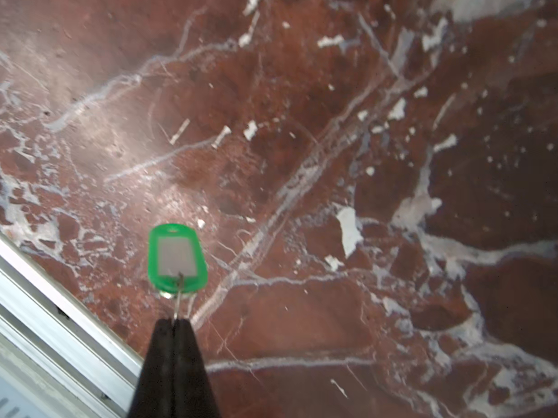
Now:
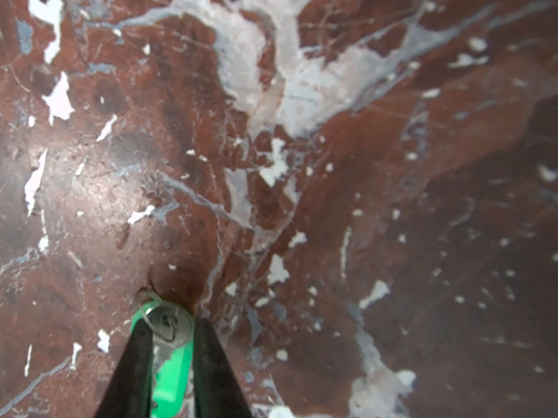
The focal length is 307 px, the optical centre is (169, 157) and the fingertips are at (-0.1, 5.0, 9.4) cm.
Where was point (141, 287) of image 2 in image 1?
[301, 96]
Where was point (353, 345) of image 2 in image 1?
[416, 175]
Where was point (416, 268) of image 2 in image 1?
[477, 132]
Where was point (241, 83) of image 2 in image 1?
out of view
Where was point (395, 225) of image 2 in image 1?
[480, 100]
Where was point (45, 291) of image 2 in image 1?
[225, 78]
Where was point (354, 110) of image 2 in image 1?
[497, 17]
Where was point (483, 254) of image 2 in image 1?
[515, 133]
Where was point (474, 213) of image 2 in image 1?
[524, 107]
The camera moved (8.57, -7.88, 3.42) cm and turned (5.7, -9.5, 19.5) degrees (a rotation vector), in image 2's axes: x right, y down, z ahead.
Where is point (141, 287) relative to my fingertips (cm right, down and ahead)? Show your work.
Match in image 1: (301, 96)
Lens distortion: small
With the camera's turn undone = (301, 96) rotated by (-5.7, 9.5, -19.5) degrees = (336, 71)
Disparity in y = 71 - 287 = -216 px
Pixels from centre = 71 - 157 = -86 px
Depth = (focal length · move down - pixels from centre · move ahead) / disparity = (307 · (-7.88) - (-86) · 3.42) / (-216) = (-2419.16 - (-294.12)) / (-216) = -2125.04 / (-216) = 9.8 cm
Right of the camera ≈ -0.9 cm
Down from the camera ≈ 3.9 cm
From the fingertips = (right, down, depth) - fingertips = (-0.9, 3.9, 9.8) - (-0.1, 5.0, 9.4) = (-0.8, -1.1, 0.4) cm
If I closed now, would that point be between the fingertips? maybe
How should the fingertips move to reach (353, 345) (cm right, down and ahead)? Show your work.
Match in image 1: (416, 175)
Lens distortion: small
With the camera's turn undone = (416, 175) rotated by (-5.7, 9.5, -19.5) degrees = (507, 104)
Disparity in y = 104 - 345 = -241 px
Pixels from centre = 104 - 157 = -53 px
Depth = (focal length · move down - pixels from centre · move ahead) / disparity = (307 · (-7.88) - (-53) · 3.42) / (-241) = (-2419.16 - (-181.26)) / (-241) = -2237.9 / (-241) = 9.3 cm
Right of the camera ≈ 5.6 cm
Down from the camera ≈ 5.4 cm
From the fingertips = (right, down, depth) - fingertips = (5.6, 5.4, 9.3) - (-0.1, 5.0, 9.4) = (5.7, 0.4, -0.1) cm
If I closed now, would that point be between the fingertips? no
